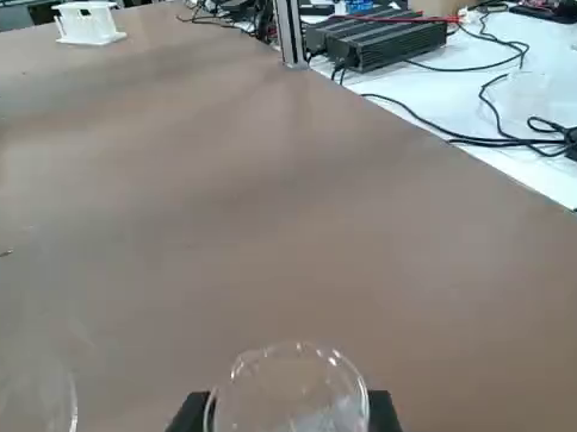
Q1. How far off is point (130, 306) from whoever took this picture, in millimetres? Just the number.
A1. 457

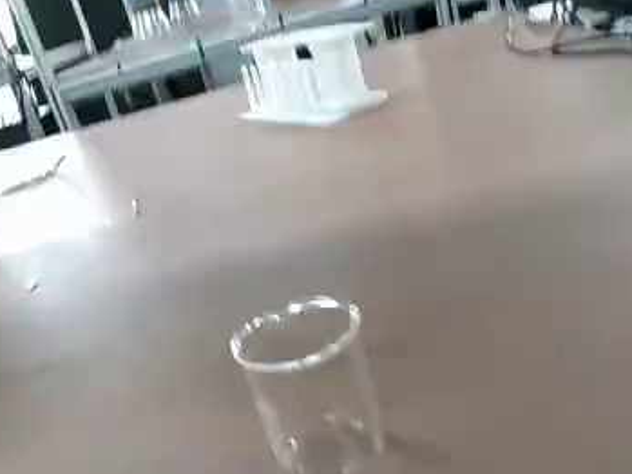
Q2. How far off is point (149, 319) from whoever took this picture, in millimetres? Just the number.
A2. 459

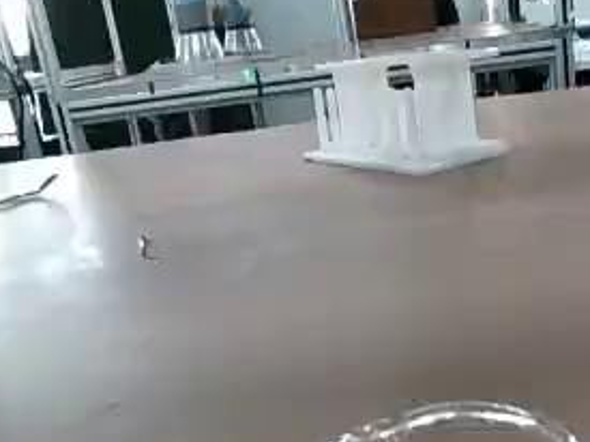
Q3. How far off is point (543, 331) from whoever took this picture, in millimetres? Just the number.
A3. 342

